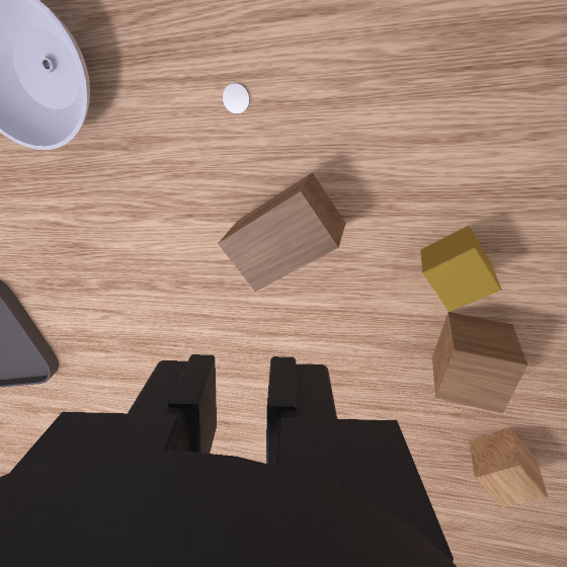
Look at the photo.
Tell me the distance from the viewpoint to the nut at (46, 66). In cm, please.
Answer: 33.4
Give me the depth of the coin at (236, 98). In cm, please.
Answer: 31.7
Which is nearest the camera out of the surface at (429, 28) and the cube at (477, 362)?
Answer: surface at (429, 28)
